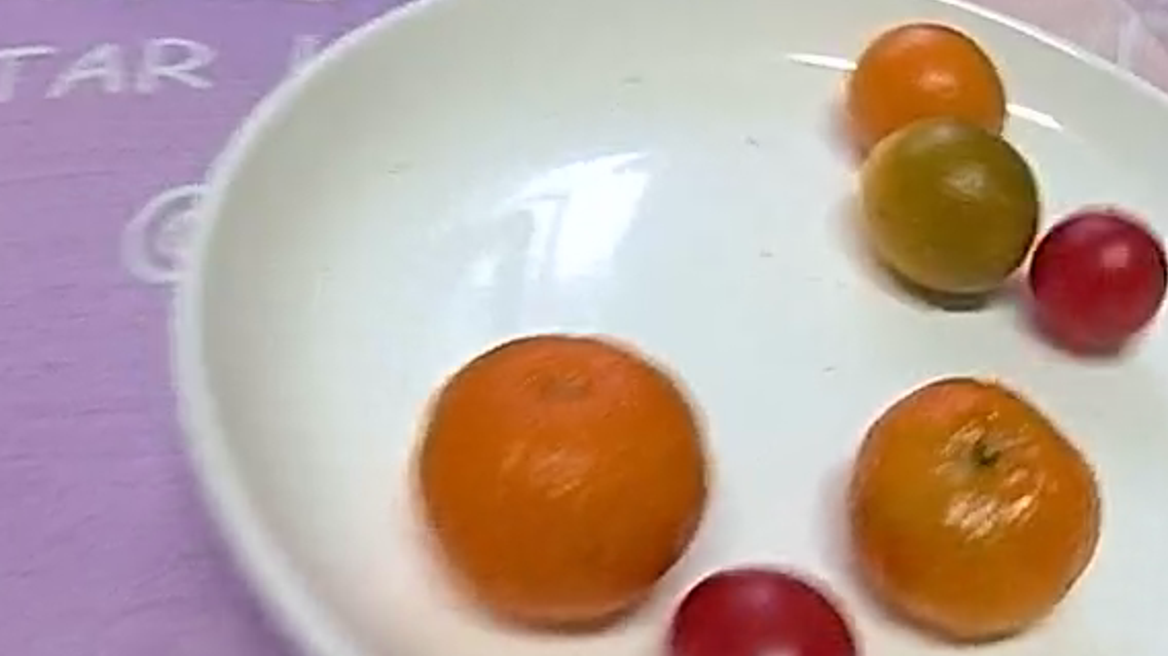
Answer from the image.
A gripper closing on the small orange fruit at x=562, y=465 needs an opening of about 0.04 m.
The small red tomato at x=755, y=642 is at a depth of 0.18 m.
